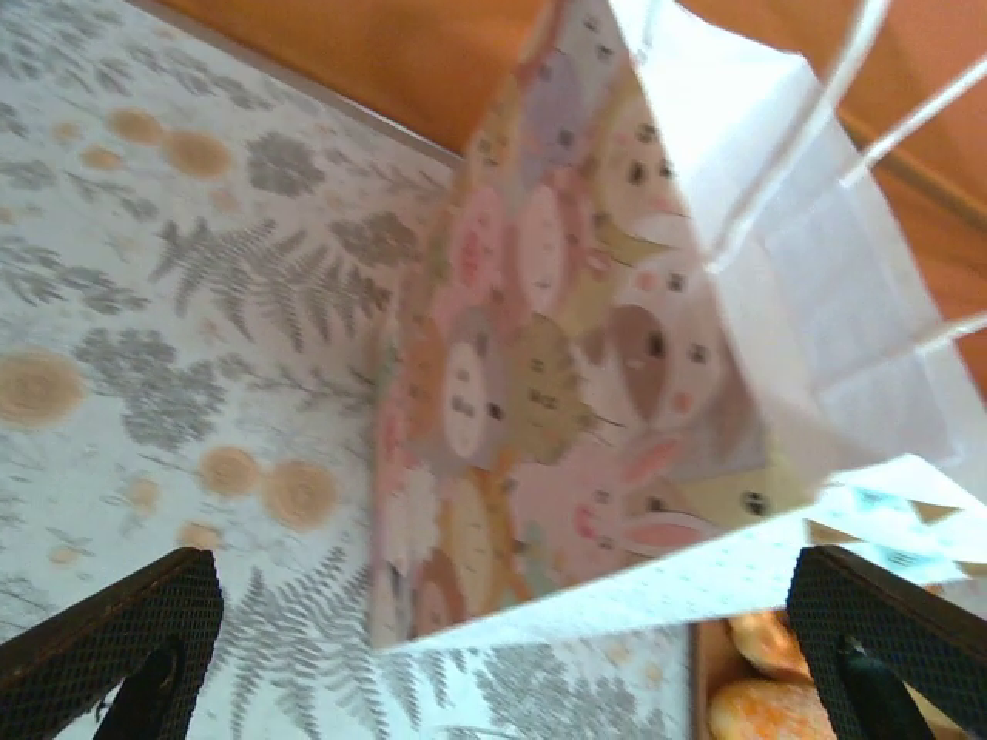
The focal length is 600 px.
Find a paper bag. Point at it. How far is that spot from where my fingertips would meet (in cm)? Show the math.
Where the fingertips would meet: at (505, 575), depth ≈ 9.6 cm
Paper bag: at (619, 423), depth ≈ 16.9 cm
Forward = object depth − fingertip depth = 16.9 − 9.6 = 7.3 cm
Right of the fingertips ≈ 3.3 cm
Down from the fingertips ≈ -1.8 cm
Distance = √(forward² + right² + down²) = √(7.3² + 3.3² + (-1.8)²) = 8.2 cm
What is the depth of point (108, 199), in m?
0.372
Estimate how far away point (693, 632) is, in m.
0.417
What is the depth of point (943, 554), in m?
0.177
